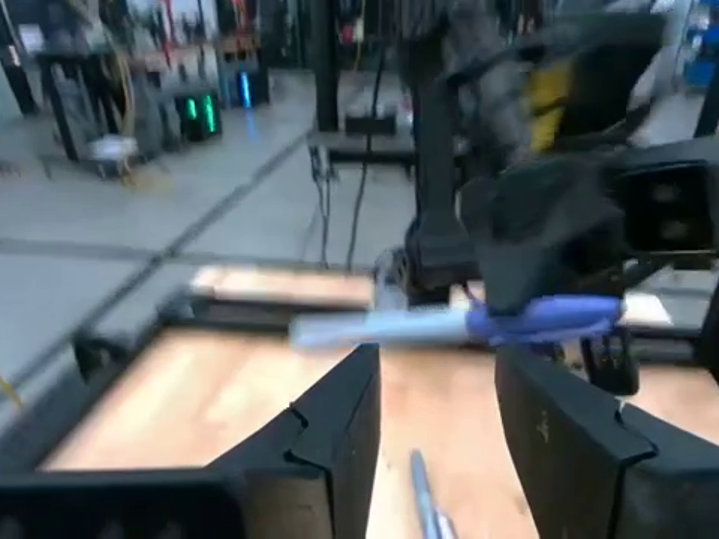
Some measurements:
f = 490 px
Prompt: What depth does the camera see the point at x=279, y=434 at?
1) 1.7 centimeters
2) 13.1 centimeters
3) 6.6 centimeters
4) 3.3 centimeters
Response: 3) 6.6 centimeters

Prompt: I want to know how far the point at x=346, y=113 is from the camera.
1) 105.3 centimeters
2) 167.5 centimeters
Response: 1) 105.3 centimeters

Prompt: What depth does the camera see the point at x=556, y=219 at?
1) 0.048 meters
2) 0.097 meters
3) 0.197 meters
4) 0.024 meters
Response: 3) 0.197 meters

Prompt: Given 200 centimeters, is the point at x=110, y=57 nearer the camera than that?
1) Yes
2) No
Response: 2) No

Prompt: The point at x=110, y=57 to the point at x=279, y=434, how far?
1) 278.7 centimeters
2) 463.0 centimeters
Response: 2) 463.0 centimeters

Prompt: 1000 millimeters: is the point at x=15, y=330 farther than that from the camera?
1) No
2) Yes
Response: 2) Yes

